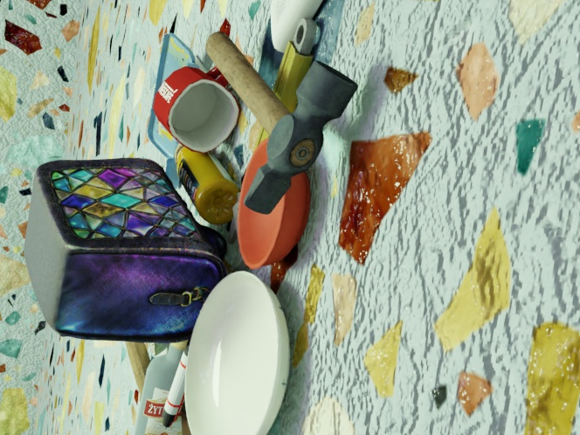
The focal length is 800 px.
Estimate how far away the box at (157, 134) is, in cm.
113.9
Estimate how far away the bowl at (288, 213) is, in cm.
74.7
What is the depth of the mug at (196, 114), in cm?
97.2
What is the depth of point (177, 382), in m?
0.903
